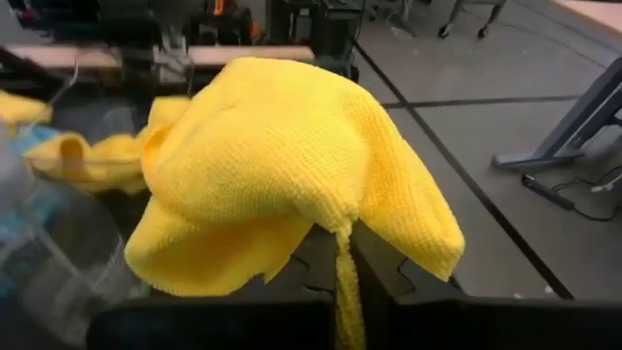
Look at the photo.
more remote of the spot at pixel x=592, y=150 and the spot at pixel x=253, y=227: the spot at pixel x=592, y=150
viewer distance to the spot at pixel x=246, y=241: 4.7 inches
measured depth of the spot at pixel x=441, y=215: 4.2 inches
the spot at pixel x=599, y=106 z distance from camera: 69.7 inches
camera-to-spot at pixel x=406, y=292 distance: 2.4 inches
